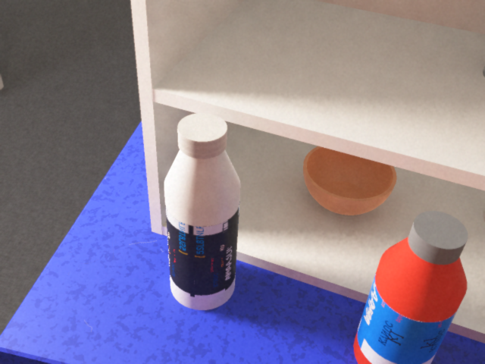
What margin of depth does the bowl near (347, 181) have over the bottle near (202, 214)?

The bowl near (347, 181) is 16 centimeters farther back.

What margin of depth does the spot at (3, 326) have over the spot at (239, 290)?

The spot at (3, 326) is 84 centimeters farther back.

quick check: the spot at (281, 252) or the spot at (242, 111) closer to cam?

The spot at (242, 111) sits closer.

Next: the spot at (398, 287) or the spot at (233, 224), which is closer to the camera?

The spot at (398, 287) is closer to the camera.

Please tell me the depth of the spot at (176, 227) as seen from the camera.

Roughly 36 centimeters from the viewpoint.

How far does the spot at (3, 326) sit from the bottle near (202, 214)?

approx 111 centimeters

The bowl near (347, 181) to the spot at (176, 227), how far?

It comes to 21 centimeters.

